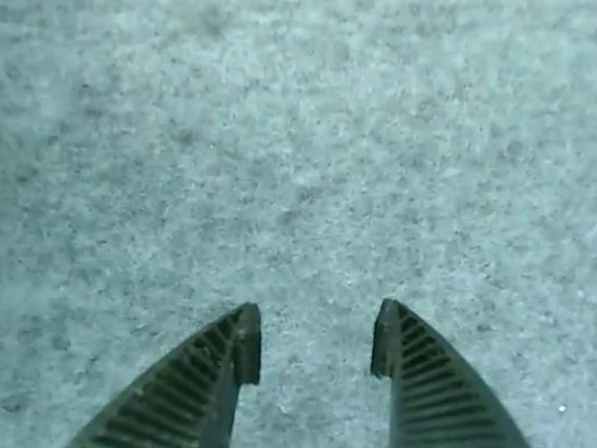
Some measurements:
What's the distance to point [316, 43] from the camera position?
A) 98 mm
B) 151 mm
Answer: B
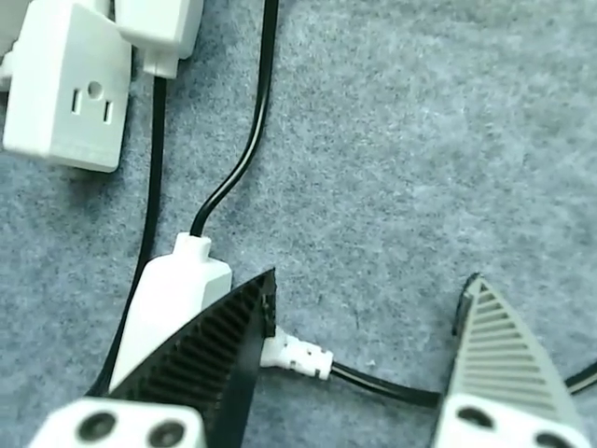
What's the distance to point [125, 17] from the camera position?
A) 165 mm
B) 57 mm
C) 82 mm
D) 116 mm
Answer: D
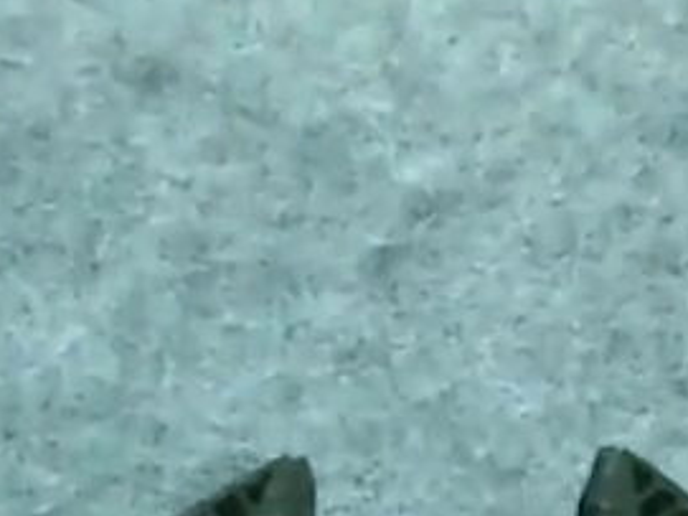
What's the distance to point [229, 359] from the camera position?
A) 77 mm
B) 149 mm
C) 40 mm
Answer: B
